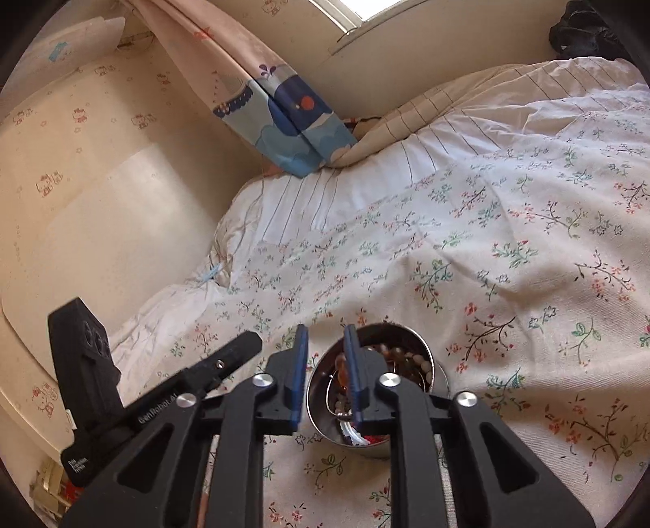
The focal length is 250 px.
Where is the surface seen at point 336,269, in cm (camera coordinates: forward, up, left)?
(37.6, 0.5, -1.5)

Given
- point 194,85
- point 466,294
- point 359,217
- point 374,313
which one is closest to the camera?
point 466,294

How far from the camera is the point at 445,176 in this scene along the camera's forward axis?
1.181 ft

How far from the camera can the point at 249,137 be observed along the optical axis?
851 millimetres

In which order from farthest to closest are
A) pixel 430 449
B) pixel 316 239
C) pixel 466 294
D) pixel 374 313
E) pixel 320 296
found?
pixel 316 239
pixel 320 296
pixel 374 313
pixel 466 294
pixel 430 449

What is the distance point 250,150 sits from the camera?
118.8 cm

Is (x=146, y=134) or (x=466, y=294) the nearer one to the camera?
(x=466, y=294)

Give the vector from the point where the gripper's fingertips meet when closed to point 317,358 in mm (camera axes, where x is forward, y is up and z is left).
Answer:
(123, -54, 11)

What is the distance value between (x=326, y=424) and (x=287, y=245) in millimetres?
522

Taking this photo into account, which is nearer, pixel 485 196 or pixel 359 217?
pixel 485 196

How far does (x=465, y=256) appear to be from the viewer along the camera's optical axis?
0.636ft

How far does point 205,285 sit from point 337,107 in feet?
2.71

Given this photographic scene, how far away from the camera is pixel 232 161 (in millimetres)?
1093

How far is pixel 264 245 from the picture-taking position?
2.154ft

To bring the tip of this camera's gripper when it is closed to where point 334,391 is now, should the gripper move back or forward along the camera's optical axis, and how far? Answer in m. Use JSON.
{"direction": "forward", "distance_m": 0.057}

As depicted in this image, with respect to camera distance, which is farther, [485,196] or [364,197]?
[364,197]

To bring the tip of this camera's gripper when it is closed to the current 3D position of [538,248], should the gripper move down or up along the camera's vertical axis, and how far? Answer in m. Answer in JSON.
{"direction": "up", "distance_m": 0.055}

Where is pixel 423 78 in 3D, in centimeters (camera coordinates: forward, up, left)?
(63.9, 69.2, -34.4)

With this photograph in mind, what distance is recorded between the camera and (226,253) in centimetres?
74.6

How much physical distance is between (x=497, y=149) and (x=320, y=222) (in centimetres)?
43.5

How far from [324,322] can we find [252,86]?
89.3cm

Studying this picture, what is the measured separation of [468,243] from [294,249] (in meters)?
0.40

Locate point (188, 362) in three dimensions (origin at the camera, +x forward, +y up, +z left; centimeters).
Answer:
(40.1, -17.0, 26.1)

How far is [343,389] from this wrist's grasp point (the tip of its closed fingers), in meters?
0.08

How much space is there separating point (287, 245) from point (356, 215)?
0.22 m

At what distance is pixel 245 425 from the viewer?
0.180ft

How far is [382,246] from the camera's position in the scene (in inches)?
13.11
